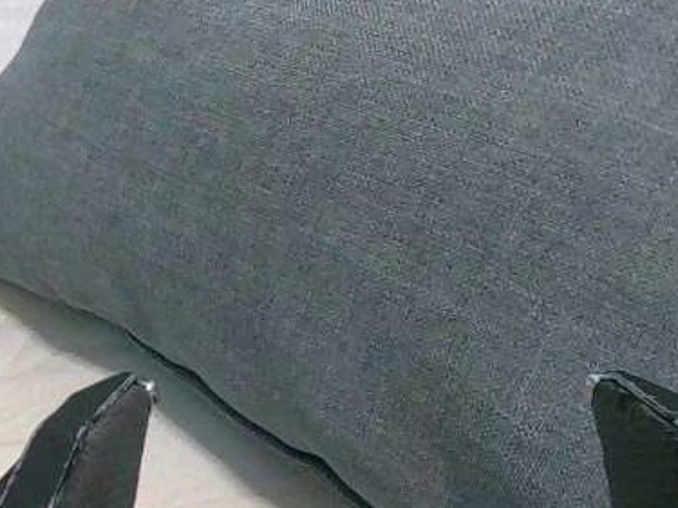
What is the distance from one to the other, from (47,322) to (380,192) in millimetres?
169

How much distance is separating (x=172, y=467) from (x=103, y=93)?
118 mm

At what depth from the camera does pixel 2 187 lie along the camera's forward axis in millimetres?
250

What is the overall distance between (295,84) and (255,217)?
1.30 inches

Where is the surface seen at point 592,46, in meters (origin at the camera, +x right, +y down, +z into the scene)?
(0.050, -0.041, 0.151)

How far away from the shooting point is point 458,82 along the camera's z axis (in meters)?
0.159

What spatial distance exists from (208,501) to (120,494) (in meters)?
0.138

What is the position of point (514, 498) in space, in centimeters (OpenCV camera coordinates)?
(3.5, 4.9, 14.5)

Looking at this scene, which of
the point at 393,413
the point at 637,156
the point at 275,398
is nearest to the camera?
the point at 637,156

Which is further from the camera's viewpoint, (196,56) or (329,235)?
(196,56)

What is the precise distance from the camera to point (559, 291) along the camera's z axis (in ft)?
0.463

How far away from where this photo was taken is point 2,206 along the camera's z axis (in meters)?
0.253

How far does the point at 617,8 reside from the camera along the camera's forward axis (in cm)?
15.3

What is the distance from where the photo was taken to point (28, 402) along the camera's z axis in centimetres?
25.2

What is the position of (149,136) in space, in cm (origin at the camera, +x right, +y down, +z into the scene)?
(-5.2, -3.2, 20.2)

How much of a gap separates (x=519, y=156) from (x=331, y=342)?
2.33 inches

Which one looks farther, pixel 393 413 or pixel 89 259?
pixel 89 259

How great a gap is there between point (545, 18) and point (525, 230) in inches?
1.80

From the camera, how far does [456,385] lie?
0.500 ft

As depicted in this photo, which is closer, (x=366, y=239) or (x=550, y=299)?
(x=550, y=299)

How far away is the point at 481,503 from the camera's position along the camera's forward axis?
149 millimetres

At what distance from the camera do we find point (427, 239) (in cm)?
15.6

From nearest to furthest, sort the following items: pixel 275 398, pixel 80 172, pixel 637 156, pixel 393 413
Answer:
1. pixel 637 156
2. pixel 393 413
3. pixel 275 398
4. pixel 80 172
